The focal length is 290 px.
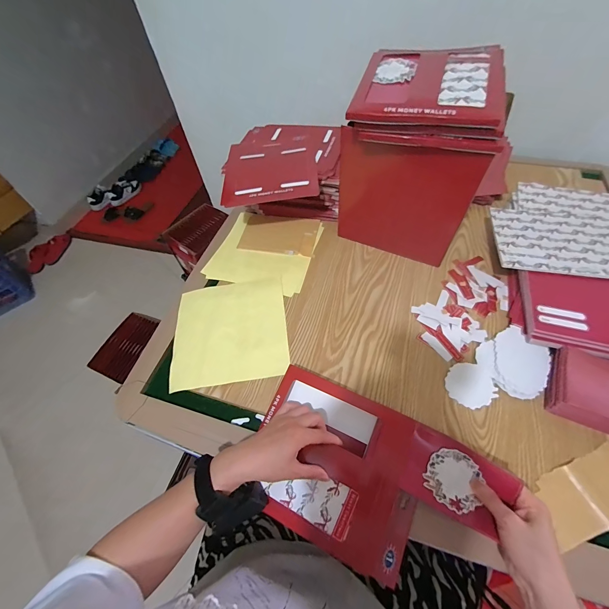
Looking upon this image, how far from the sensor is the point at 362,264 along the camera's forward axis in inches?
23.51

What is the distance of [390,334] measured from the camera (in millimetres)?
508

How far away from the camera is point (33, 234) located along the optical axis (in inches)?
45.38

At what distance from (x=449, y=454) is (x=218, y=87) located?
1050mm

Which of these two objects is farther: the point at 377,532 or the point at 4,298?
the point at 4,298

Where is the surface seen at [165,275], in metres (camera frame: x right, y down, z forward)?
(-0.648, -0.137, 1.355)

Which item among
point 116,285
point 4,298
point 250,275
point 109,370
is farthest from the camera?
point 116,285

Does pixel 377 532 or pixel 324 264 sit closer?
pixel 377 532

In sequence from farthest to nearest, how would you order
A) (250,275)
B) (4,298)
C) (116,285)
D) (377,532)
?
(116,285) > (4,298) > (250,275) > (377,532)

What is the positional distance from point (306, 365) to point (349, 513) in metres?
0.208

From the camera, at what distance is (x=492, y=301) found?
1.699 feet

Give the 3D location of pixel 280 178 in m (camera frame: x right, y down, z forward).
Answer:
(-0.049, -0.257, 0.593)

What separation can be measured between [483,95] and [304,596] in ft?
2.132

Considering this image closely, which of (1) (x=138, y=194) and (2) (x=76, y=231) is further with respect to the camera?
(1) (x=138, y=194)

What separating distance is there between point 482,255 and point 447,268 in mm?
83

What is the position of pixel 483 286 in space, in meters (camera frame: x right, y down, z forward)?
(0.331, -0.033, 0.536)

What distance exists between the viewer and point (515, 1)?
61.3cm

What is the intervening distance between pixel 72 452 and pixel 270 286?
0.960 metres

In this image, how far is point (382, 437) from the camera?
0.396 meters

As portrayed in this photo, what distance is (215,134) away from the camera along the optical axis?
3.087 ft

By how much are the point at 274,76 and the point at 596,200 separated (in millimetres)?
818

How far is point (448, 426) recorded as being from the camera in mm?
419

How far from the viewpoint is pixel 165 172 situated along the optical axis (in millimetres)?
1649
